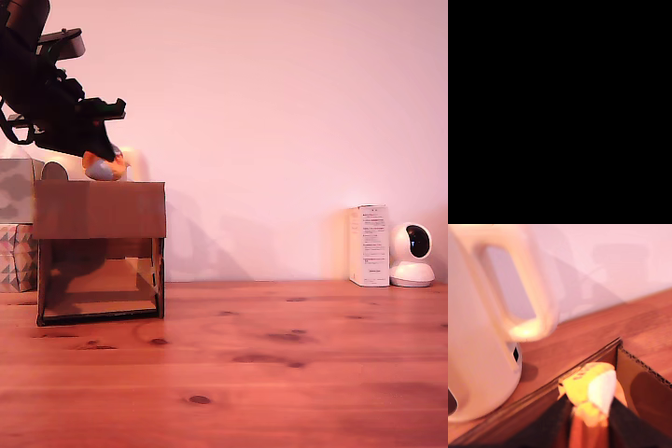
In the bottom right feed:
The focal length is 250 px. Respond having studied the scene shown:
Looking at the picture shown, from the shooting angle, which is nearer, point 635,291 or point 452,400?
point 452,400

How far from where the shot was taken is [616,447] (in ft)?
0.308

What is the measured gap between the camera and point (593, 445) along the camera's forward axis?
0.097m

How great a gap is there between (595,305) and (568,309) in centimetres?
5.8

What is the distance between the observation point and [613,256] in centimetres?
43.6

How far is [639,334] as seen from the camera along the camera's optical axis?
0.449 m

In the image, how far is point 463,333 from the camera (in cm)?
26.3

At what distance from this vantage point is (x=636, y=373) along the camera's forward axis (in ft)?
0.641

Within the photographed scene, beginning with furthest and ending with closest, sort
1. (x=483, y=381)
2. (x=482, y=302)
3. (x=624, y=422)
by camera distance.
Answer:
(x=483, y=381)
(x=482, y=302)
(x=624, y=422)

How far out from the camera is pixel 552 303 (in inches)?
9.54

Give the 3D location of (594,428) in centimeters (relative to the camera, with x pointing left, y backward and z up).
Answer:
(-1.4, -9.6, -3.6)

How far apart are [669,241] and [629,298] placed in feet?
0.417

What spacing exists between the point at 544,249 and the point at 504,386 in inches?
8.36

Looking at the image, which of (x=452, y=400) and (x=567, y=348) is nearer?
(x=452, y=400)

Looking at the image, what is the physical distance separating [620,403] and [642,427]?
2.2 centimetres

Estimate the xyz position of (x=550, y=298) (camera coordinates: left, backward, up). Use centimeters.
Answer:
(0.9, -23.9, 3.5)

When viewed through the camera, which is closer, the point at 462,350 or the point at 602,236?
the point at 462,350

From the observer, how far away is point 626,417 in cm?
9.3

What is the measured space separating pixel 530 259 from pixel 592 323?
0.284m

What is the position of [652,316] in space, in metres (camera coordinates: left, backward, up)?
(-0.179, -0.480, 0.039)

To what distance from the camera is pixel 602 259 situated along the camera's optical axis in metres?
0.433

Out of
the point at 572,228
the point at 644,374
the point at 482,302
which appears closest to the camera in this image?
the point at 644,374

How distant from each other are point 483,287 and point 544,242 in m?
0.167
